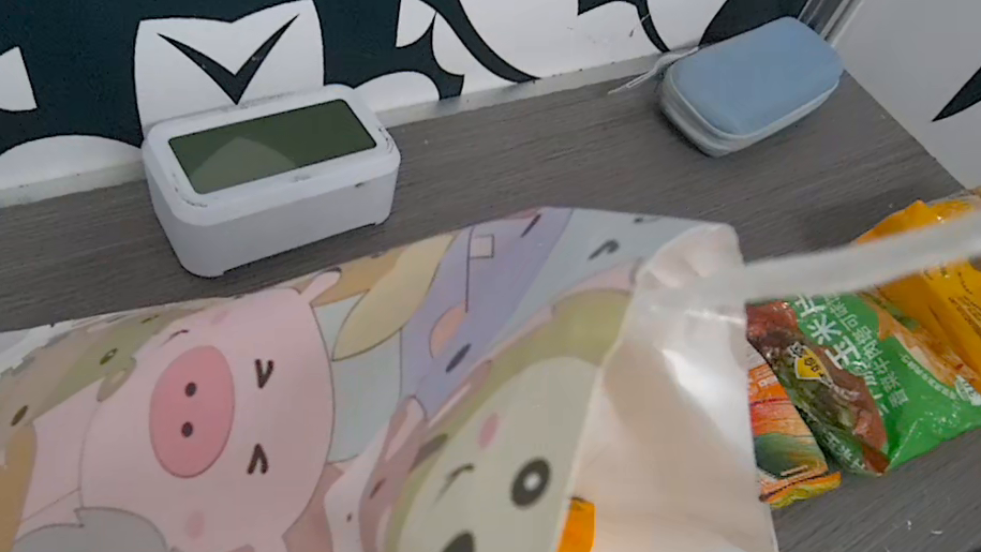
Which half of the photo should I crop off to keep the white digital clock, right or left?
right
A curtain is lowered over the photo from its top edge. Which of the white digital clock or the green packet seen at (887, 398) gets covered first?
the white digital clock
After an up-down flip of the picture, where would the white digital clock sit relative to the green packet seen at (887, 398): left or right?
left
